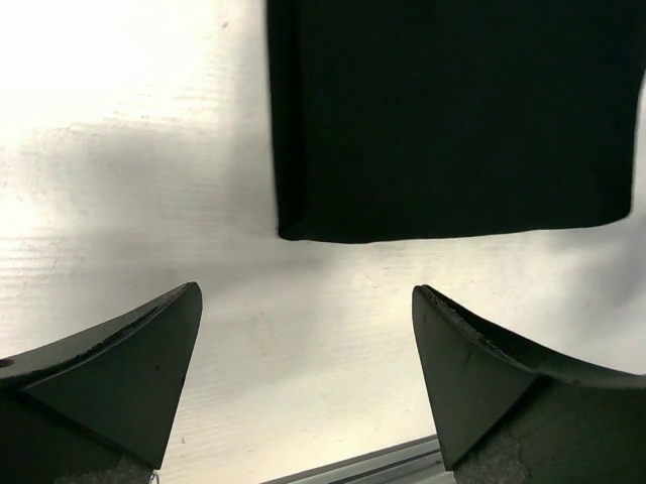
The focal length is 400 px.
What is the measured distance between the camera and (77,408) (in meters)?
0.074

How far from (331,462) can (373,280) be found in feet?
0.407

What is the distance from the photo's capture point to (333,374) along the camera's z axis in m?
0.235

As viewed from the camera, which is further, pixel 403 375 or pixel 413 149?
pixel 403 375

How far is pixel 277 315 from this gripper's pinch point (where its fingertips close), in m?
0.064

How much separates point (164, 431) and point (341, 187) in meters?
0.134

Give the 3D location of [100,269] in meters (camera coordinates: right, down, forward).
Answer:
(-0.092, 0.010, 0.165)

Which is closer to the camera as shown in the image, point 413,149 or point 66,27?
point 66,27

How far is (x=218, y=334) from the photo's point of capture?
0.644 feet

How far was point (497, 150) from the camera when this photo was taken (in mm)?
242

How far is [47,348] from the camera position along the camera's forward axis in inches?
3.38

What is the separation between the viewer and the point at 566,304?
0.321 m

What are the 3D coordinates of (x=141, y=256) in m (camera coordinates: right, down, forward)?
(-0.077, 0.004, 0.171)

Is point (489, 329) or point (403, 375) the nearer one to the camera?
point (489, 329)

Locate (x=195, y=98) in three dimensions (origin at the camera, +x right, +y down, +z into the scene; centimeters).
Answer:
(-5.2, -6.1, 16.3)

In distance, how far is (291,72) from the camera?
0.176m

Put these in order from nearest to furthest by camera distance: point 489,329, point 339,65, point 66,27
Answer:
point 489,329 → point 66,27 → point 339,65

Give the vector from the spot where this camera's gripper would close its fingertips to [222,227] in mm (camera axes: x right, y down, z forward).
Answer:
(-40, -26, 33)

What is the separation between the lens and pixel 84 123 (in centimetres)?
14.9

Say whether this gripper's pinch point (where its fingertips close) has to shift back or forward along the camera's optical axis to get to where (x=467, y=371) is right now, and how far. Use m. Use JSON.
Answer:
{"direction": "back", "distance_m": 0.056}

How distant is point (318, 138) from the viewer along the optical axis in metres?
0.190

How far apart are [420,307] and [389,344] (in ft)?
0.381

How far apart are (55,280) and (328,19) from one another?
0.529ft

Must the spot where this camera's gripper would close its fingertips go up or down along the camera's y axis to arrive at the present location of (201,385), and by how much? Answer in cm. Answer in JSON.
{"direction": "down", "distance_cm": 5.3}

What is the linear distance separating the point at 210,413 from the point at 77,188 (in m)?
0.128

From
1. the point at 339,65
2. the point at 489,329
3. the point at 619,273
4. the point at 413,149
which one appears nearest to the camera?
the point at 489,329

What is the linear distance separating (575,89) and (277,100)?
0.206m
